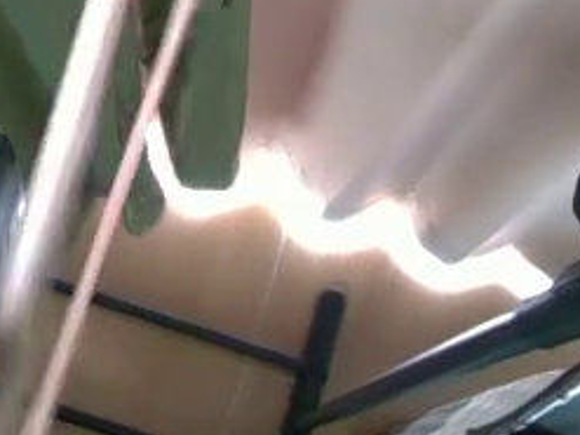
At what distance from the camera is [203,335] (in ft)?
3.28

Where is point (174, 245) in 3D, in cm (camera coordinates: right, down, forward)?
(-15.5, 3.7, 101.9)

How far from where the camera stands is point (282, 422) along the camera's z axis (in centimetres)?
98.7

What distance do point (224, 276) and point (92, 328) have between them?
0.18m

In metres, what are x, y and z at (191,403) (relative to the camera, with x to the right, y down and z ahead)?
(-0.127, 0.236, 0.978)

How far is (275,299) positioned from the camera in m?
1.03

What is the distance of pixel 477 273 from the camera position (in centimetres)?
107.7

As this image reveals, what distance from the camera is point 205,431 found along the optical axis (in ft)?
3.19

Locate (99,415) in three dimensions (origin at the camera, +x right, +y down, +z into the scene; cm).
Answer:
(-24.0, 24.7, 95.5)

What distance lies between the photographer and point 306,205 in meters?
1.05

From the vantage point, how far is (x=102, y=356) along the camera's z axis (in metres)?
0.97

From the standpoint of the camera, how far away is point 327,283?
3.424ft

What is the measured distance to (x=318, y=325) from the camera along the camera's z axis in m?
1.02
